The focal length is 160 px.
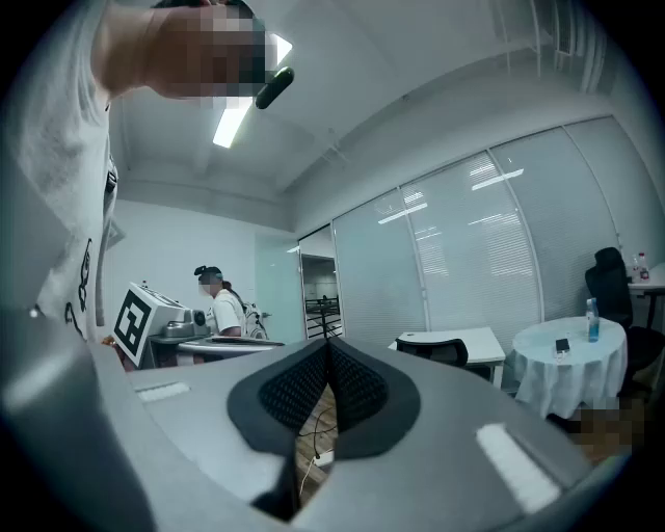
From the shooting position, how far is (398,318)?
1911 mm

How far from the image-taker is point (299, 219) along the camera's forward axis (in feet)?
10.733

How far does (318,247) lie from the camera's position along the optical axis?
10.147 feet

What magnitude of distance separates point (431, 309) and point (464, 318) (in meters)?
0.400

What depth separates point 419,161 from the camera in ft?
5.716

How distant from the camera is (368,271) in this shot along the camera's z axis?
7.305ft

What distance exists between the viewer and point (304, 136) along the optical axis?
7.024 ft

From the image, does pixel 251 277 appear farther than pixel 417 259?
Yes

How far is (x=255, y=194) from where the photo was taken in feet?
9.165

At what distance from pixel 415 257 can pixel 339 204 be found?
152.6 centimetres

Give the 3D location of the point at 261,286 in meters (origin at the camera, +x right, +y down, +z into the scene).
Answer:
(-1.272, 0.392, 2.619)

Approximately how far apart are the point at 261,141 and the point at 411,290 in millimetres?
3162

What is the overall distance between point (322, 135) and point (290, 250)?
2230mm

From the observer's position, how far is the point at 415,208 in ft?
5.935

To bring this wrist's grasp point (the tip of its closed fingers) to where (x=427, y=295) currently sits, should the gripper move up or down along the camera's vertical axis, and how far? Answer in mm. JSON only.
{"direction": "down", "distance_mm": 326}

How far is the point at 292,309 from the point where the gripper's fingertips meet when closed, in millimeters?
3103

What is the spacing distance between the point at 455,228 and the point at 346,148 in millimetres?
2301

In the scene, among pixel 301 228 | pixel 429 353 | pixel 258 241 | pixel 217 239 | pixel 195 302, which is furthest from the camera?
pixel 301 228

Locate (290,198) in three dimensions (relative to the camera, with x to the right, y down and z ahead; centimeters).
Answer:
(-99.7, -151.5, 343.1)

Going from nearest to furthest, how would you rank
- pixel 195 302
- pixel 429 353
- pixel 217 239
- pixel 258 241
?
pixel 429 353
pixel 195 302
pixel 217 239
pixel 258 241

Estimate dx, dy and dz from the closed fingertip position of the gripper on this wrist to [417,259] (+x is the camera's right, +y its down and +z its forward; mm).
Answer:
(1036, -113, 1688)

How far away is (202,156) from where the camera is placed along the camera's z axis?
177.3 centimetres

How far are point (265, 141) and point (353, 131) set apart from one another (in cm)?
148.2

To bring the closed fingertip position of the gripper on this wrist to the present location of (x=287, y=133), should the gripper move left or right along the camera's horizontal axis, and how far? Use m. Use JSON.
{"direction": "left", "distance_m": 0.723}

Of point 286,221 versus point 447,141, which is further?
point 286,221

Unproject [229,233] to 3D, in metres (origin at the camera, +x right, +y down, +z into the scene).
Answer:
(-1.767, -0.524, 2.358)

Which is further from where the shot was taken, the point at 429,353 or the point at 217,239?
the point at 217,239
